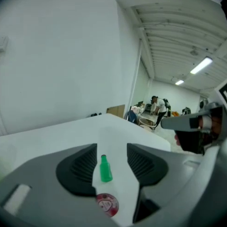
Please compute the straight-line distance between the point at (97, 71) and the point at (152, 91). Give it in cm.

Approximately 548.3 centimetres.

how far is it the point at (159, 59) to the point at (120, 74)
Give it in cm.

Approximately 262.4 centimetres.

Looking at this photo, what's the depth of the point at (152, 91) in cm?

Approximately 488.8 centimetres.

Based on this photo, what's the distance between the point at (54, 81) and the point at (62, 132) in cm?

Approximately 35.9 centimetres.

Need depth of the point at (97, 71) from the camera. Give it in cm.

Approximately 64.8 centimetres.

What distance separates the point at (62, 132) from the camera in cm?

Approximately 32.6 centimetres.

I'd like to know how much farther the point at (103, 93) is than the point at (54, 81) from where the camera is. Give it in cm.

Approximately 48.1 centimetres.

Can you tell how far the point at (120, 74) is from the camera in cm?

Approximately 102.9 centimetres.

